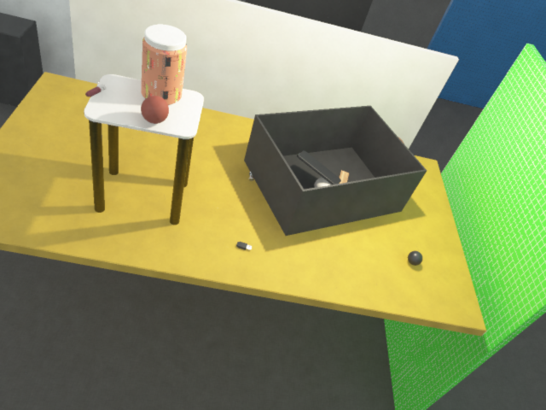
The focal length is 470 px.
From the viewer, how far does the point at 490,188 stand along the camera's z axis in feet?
4.50

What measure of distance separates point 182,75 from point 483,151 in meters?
0.96

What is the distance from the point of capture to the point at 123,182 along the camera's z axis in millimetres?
1239

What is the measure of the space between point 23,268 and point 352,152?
1.27 metres

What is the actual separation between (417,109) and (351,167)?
50.7cm

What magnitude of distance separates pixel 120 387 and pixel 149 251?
66.5cm

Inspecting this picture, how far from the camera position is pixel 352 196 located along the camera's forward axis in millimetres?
1235

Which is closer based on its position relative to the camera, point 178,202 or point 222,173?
point 178,202

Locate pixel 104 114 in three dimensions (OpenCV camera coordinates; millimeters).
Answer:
(-346, -185, 962)

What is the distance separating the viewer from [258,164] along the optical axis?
1319 mm

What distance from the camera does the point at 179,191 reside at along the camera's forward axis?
3.598ft

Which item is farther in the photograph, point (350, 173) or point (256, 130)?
point (350, 173)

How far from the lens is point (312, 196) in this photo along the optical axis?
115.6 cm

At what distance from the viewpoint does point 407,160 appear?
1.35m

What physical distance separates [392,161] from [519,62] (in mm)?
456

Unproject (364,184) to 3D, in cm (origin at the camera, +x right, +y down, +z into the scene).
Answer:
(23.7, -5.4, 121.2)

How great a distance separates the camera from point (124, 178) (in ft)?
4.10

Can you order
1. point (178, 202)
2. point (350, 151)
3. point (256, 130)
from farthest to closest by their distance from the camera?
1. point (350, 151)
2. point (256, 130)
3. point (178, 202)

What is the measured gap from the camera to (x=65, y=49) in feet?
7.90

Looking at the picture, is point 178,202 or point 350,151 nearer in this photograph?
point 178,202

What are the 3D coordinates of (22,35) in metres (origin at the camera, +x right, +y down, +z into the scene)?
(-1.102, -0.745, 2.061)

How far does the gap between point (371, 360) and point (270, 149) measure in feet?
3.30

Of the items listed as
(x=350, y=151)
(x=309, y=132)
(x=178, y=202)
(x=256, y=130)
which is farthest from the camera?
(x=350, y=151)
